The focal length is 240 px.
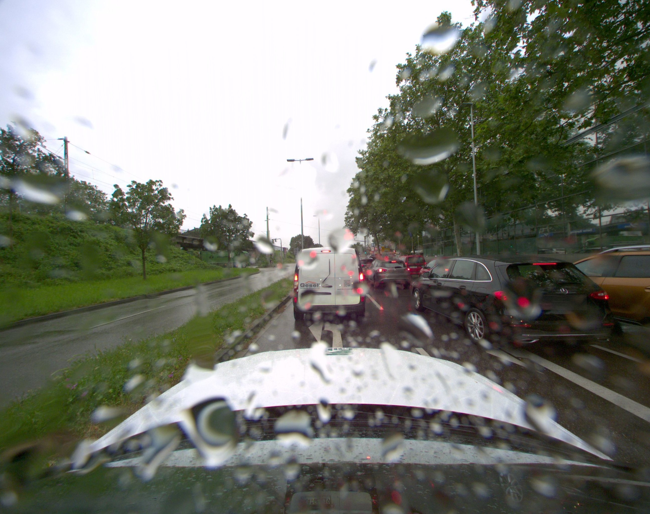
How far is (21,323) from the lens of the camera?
7.44 meters

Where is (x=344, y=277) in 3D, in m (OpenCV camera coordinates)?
(0.33, 0.49, 5.61)

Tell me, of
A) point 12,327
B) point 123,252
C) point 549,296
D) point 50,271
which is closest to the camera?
point 549,296

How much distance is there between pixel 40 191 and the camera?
15912 millimetres

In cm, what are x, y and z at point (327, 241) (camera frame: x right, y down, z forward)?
(-5, -32, 560)

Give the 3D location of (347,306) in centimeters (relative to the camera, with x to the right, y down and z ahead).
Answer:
(41, 114, 553)

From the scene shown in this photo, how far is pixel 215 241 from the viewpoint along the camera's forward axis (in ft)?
105

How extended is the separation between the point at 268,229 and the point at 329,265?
4970cm

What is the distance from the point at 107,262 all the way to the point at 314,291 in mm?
22843

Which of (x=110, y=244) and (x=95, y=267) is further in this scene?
(x=110, y=244)

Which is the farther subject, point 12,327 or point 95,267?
point 95,267

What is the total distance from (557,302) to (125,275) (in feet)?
82.3

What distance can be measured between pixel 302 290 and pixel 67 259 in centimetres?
2086

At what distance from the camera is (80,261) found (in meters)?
17.4

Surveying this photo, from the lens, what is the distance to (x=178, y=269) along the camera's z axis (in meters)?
25.9

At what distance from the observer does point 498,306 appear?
12.1ft

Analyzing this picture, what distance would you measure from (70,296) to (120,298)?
2.19 m

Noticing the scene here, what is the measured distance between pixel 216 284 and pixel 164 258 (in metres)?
12.0

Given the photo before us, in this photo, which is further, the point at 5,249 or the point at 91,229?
the point at 91,229

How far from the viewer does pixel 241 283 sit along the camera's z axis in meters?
17.2

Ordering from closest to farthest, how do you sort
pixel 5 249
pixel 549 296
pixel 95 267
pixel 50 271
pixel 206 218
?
pixel 549 296 → pixel 50 271 → pixel 5 249 → pixel 95 267 → pixel 206 218

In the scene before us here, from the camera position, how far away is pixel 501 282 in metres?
3.74

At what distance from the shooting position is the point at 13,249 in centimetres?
1560
